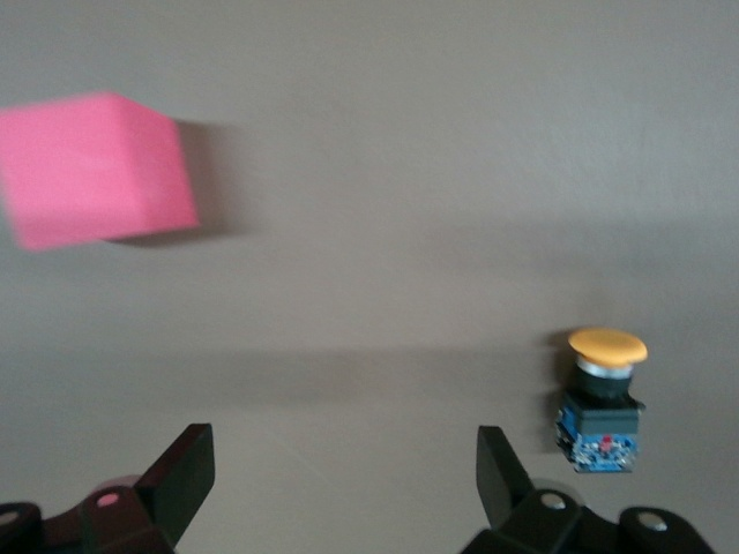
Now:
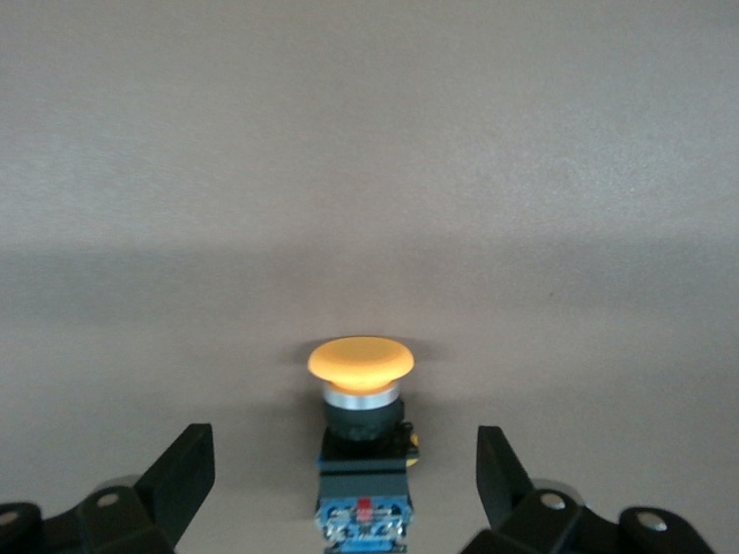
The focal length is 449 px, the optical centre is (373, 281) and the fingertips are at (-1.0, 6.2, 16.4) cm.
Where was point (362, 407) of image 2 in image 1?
[608, 376]
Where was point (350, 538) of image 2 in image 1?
[594, 461]
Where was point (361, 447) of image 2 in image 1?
[606, 401]
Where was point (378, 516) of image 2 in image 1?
[615, 447]
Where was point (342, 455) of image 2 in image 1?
[591, 407]
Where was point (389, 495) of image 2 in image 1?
[623, 434]
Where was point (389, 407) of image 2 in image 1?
[626, 380]
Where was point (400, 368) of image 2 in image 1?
[638, 355]
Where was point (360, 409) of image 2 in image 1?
[606, 378]
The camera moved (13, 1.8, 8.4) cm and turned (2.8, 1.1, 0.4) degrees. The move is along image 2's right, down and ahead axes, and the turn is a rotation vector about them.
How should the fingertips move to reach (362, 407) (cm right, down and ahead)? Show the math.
Match in image 1: (608, 376)
Lens distortion: small
Corrected for the turn = (608, 376) rotated by (-2.8, -1.1, -0.4) degrees = (600, 396)
Disparity in x = 600 − 362 = 238 px
Pixels from centre = 600 − 373 = 227 px
Depth = (focal length × move right − pixels from centre × move ahead) / disparity = (449 × 13 − 227 × 8.4) / 238 = (5837 − 1906.8) / 238 = 3930.2 / 238 = 16.5 cm
Right of the camera = (x − centre x) × depth / focal length = (362 − 373) × 16.5 / 449 = -0.4 cm
Down from the camera = (y − centre y) × depth / focal length = (407 − 281) × 16.5 / 449 = 4.6 cm
Offset = (right, down, depth) − fingertips = (-0.4, 4.6, 16.5) − (-1.0, 6.2, 16.4) = (0.6, -1.6, 0.1) cm
Between the fingers? maybe
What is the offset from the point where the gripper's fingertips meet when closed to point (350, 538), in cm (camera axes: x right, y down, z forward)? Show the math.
Match in image 1: (594, 461)
Lens distortion: small
Corrected for the turn = (594, 461) rotated by (-2.8, -1.1, -0.4) degrees = (589, 484)
Disparity in x = 589 − 350 = 239 px
Pixels from centre = 589 − 373 = 216 px
Depth = (focal length × move right − pixels from centre × move ahead) / disparity = (449 × 13 − 216 × 8.4) / 239 = (5837 − 1814.4) / 239 = 4022.6 / 239 = 16.8 cm
Right of the camera = (x − centre x) × depth / focal length = (350 − 373) × 16.8 / 449 = -0.9 cm
Down from the camera = (y − centre y) × depth / focal length = (538 − 281) × 16.8 / 449 = 9.6 cm
Offset = (right, down, depth) − fingertips = (-0.9, 9.6, 16.8) − (-1.0, 6.2, 16.4) = (0.1, 3.4, 0.4) cm
Between the fingers? no
